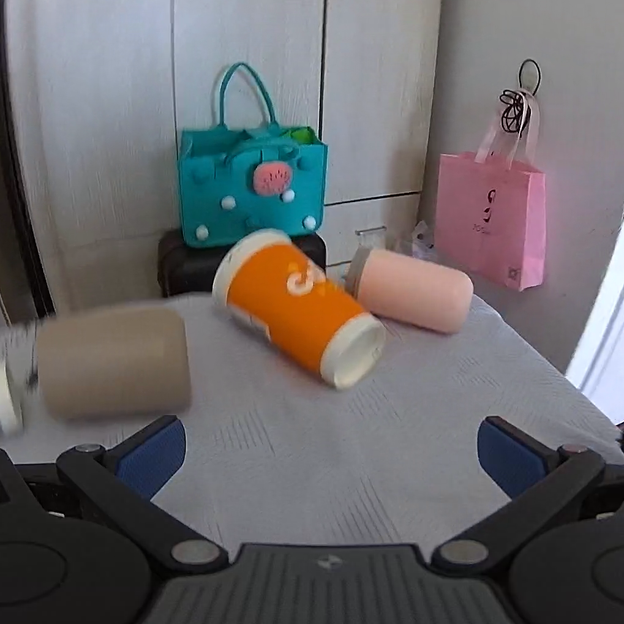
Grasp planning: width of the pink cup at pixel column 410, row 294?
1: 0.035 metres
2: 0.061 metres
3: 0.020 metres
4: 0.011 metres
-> 2
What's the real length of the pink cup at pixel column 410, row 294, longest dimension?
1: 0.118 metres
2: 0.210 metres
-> 1
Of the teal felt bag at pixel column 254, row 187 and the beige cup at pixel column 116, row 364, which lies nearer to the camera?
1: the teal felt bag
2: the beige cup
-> 2
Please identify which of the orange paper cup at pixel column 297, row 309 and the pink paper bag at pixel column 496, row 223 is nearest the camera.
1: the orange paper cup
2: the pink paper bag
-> 1
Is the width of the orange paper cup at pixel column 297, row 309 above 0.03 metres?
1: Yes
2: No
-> 1
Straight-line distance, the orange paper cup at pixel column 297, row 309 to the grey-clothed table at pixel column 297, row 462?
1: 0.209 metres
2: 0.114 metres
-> 2
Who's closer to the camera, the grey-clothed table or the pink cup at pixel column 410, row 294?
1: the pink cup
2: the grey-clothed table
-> 2
